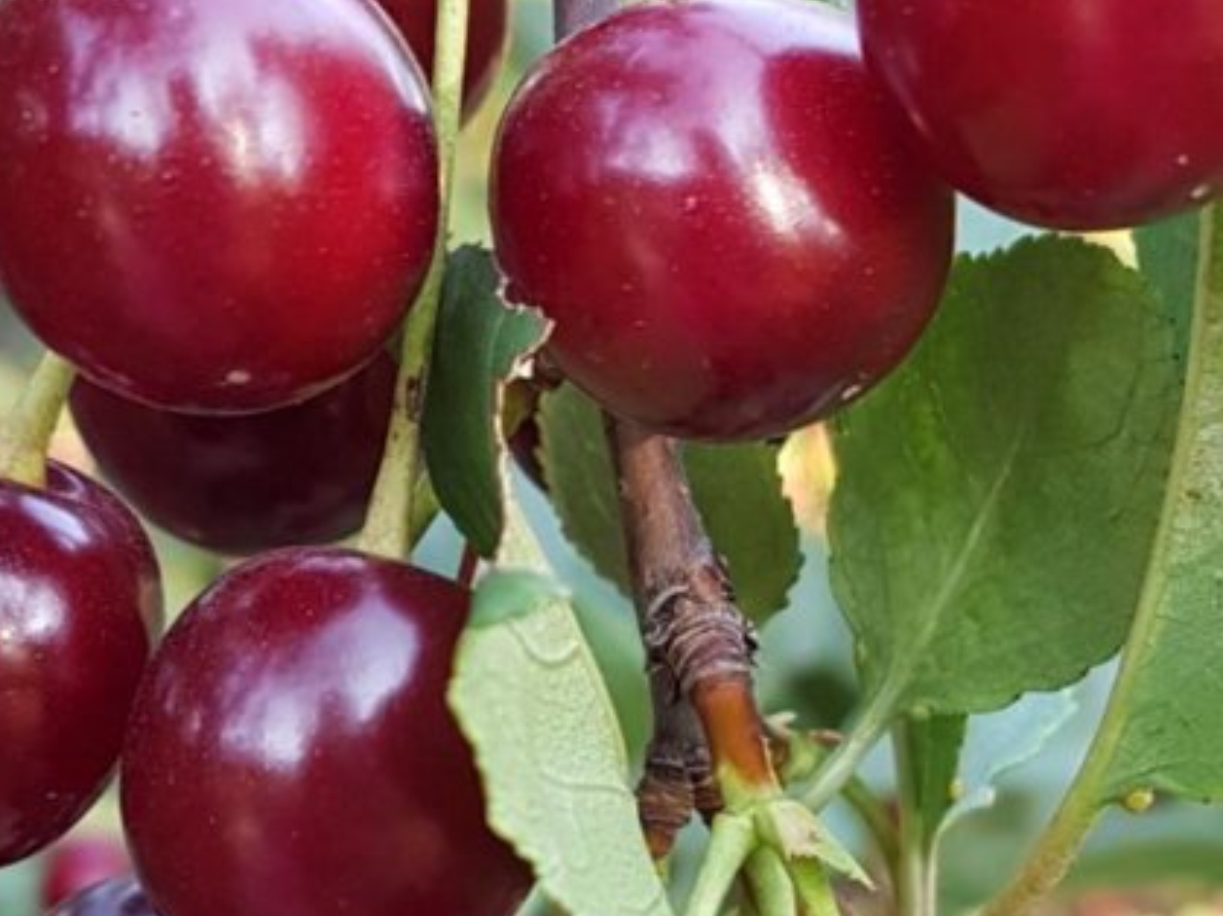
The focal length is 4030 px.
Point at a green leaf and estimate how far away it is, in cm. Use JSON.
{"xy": [1005, 482], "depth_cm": 17.2}
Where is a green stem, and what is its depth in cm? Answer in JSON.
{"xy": [427, 307], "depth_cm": 15.9}
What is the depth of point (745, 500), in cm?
18.1
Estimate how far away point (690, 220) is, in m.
0.148
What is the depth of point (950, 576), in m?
0.175
